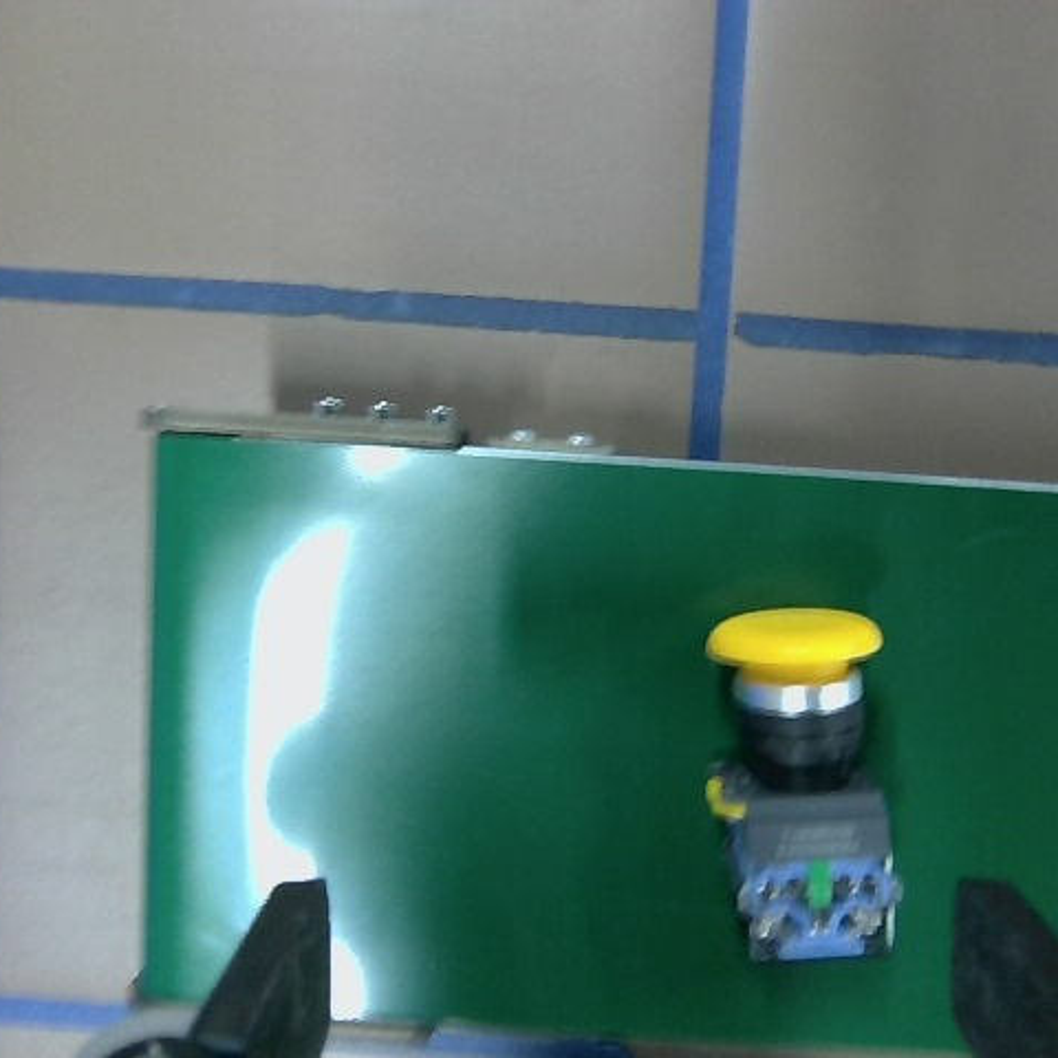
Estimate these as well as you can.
For the yellow-capped button at pixel [794, 644], the width is 1.9 cm.
At its longest, the yellow-capped button at pixel [794, 644] measures roughly 4.3 cm.
The range from the camera to the yellow-capped button at pixel [794, 644] is 25.1 cm.
